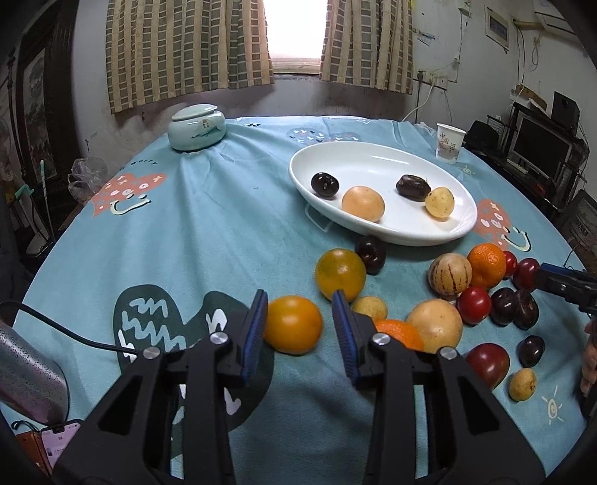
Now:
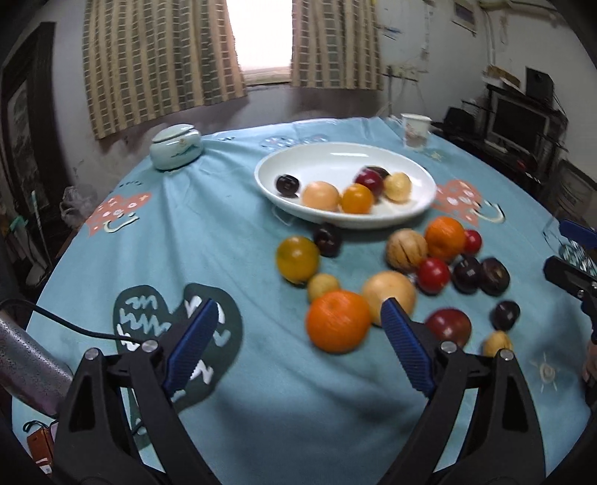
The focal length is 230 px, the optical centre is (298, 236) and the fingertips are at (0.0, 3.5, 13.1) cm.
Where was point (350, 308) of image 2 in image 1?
[406, 342]
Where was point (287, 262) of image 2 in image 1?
[331, 278]
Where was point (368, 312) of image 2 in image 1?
[422, 347]
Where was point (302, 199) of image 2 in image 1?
[342, 203]
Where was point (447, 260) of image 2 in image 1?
[487, 289]
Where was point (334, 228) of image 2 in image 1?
[378, 242]
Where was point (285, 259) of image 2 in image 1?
[330, 274]
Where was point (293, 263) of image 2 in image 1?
[339, 281]
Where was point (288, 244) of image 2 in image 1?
[332, 257]
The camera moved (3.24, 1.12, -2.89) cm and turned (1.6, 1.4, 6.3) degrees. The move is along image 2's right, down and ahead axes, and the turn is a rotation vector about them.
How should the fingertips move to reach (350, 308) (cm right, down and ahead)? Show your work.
Match in image 1: (406, 342)
Lens distortion: too large to triangulate
Depth ~ 14.1 cm
Right of the camera ~ 3.4 cm
Down from the camera ~ 4.7 cm
From the fingertips = (right, down, depth) - fingertips = (3.4, 4.7, 14.1) - (0.0, 3.5, 13.1) = (3.4, 1.2, 1.0) cm
Is that point where the fingertips would close? maybe
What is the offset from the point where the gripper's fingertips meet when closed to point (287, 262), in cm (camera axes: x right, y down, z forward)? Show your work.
Match in image 1: (331, 278)
Lens distortion: small
Without the rotation = (331, 278) rotated by (-1.6, -1.4, -6.3) degrees = (330, 281)
Shift in x = 330 - 287 = 43 px
Pixels from centre = 330 - 298 = 32 px
Depth = (focal length * move right - pixels from centre * move ahead) / shift = (230 * 3.24 - 32 * (-2.89)) / 43 = (745.2 - (-92.48)) / 43 = 837.68 / 43 = 19.5 cm
Right of the camera = (x - centre x) * depth / focal length = (287 - 298) * 19.5 / 230 = -0.9 cm
Down from the camera = (y - centre y) * depth / focal length = (262 - 236) * 19.5 / 230 = 2.2 cm
From the fingertips = (right, down, depth) - fingertips = (-0.9, 2.2, 19.5) - (0.0, 3.5, 13.1) = (-0.9, -1.3, 6.4) cm
Is that point where the fingertips would close? no
